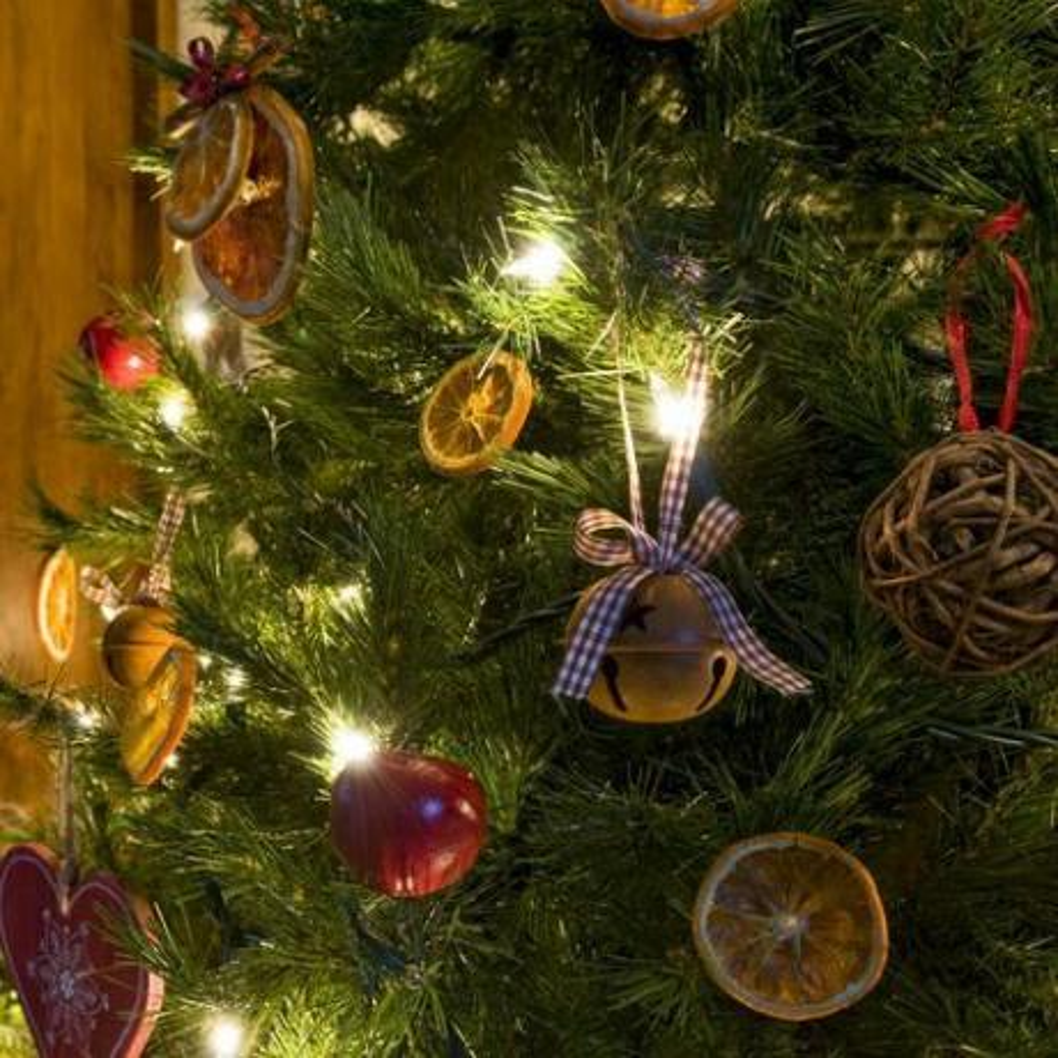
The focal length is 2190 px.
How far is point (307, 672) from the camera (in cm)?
80.8
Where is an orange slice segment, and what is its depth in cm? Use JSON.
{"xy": [263, 217], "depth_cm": 90.2}
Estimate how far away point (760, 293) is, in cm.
81.0
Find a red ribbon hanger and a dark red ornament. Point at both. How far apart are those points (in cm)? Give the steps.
Red ribbon hanger: at (1017, 323), depth ≈ 72.1 cm
Dark red ornament: at (408, 822), depth ≈ 74.2 cm
Offset in the image plane ≈ 26.2 cm
Depth offset = 74.2 − 72.1 = 2.1 cm
Total distance = √(offset in the image plane² + depth offset²) = √(26.2² + 2.1²) = 26.3 cm
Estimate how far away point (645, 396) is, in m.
0.816
